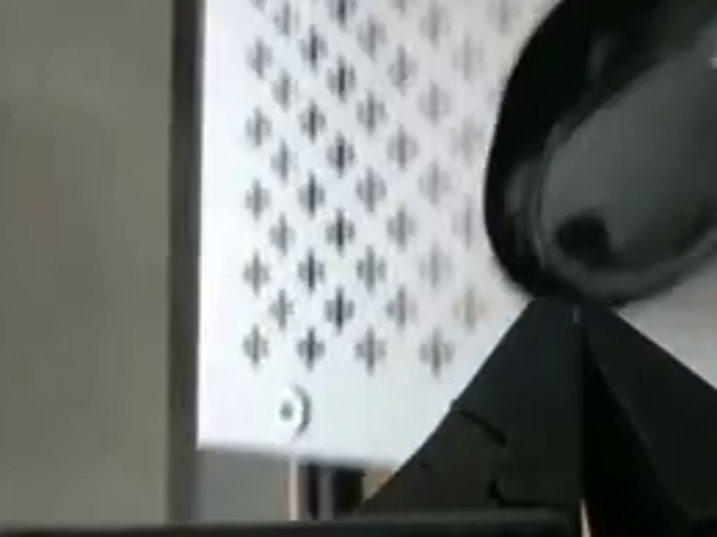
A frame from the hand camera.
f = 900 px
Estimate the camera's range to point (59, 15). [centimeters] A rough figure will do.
approximately 196 centimeters

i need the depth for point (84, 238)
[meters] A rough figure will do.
approximately 1.88 meters

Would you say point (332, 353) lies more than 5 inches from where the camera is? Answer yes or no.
yes

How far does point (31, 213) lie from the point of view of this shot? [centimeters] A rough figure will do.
approximately 200 centimeters

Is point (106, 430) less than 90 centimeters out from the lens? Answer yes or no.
no

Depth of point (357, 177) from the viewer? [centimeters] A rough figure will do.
approximately 19 centimeters

